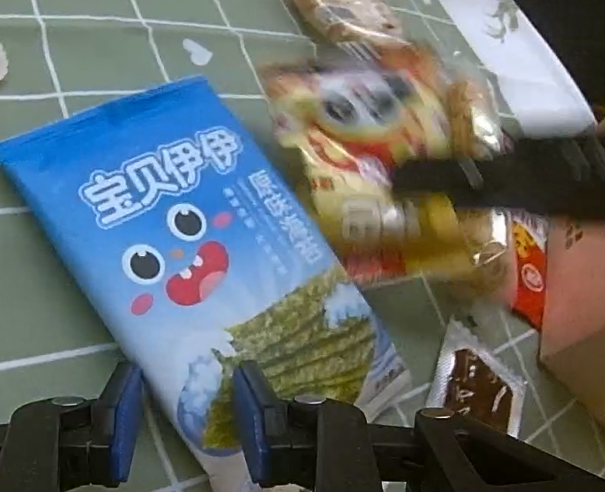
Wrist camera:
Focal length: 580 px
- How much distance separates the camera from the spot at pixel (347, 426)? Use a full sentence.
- The depth of the spot at pixel (347, 426) is 9.5 cm.
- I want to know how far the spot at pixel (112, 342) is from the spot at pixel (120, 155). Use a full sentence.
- The 3D distance between the spot at pixel (112, 342) and the spot at pixel (120, 155) comes to 6.2 cm.
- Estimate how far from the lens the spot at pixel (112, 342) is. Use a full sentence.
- From where the picture was taken, the spot at pixel (112, 342) is about 17.5 cm away.
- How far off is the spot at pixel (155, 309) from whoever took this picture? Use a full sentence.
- Seen from the camera, the spot at pixel (155, 309) lies at a depth of 17.0 cm.
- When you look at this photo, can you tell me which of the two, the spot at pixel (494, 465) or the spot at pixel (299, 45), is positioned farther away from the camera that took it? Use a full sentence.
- Comparing the spot at pixel (299, 45) and the spot at pixel (494, 465), the more distant object is the spot at pixel (299, 45).
